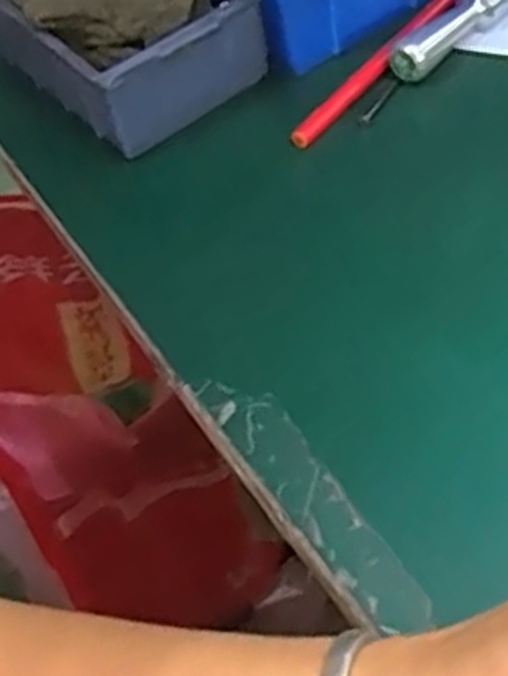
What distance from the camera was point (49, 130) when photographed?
49.7cm

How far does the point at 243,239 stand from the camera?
0.422 metres

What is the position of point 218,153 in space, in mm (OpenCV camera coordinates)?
(-16, -89, 440)

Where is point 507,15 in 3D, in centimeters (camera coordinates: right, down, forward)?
(13.3, -16.9, 46.6)

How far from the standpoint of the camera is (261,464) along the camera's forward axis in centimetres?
33.5

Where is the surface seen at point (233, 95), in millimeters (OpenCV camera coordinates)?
(-10, -123, 465)

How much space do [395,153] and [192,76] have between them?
0.335 feet

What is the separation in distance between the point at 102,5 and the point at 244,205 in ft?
0.400

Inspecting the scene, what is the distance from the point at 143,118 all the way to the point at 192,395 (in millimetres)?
146

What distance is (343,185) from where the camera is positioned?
0.418 m

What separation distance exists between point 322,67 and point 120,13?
103 millimetres

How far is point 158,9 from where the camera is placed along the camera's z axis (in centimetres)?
43.9

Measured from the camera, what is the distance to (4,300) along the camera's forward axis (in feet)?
2.690

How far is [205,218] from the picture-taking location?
43.3 cm

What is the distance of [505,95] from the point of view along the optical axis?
1.440 feet

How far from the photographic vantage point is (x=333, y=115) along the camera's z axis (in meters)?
0.438
